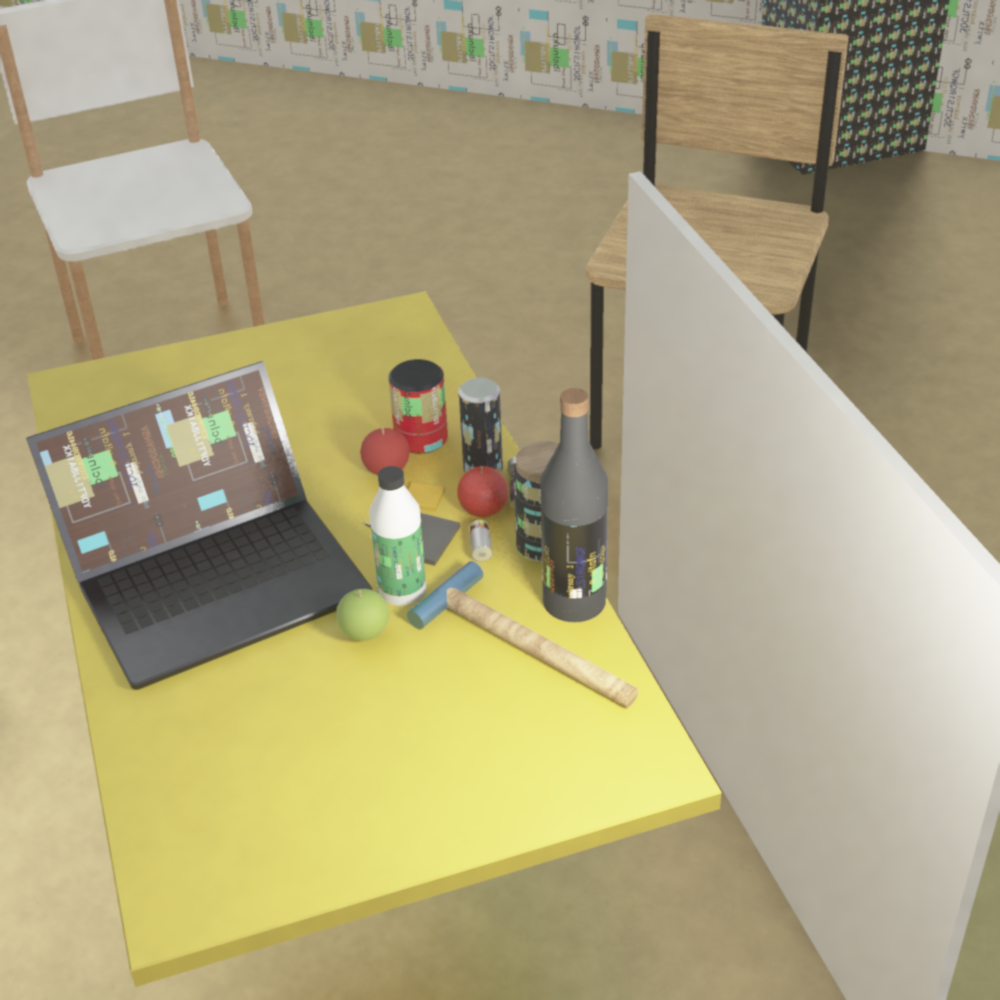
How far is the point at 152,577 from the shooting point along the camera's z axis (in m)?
1.83

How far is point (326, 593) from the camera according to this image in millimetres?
1796

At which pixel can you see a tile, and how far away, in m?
[426, 495], 1.944 m

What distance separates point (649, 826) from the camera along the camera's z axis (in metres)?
1.55

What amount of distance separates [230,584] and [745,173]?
2.96 m

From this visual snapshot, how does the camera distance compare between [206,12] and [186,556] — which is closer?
[186,556]

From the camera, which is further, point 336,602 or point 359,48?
point 359,48

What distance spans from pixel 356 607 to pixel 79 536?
0.37 meters

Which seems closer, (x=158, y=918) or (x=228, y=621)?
(x=158, y=918)

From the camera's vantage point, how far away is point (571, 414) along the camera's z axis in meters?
1.60

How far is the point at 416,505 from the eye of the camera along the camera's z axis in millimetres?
1733

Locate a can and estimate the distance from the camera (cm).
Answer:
[419, 404], 196.6 cm

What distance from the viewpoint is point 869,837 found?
2.07 m

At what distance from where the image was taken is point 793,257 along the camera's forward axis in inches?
122.11

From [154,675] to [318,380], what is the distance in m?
0.61

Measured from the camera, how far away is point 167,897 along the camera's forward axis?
1480mm

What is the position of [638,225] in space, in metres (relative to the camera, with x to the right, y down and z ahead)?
(0.219, -0.435, 2.364)

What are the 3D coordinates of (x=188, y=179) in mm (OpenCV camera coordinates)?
(-722, -743, 3459)

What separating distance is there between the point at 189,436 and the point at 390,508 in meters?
0.32
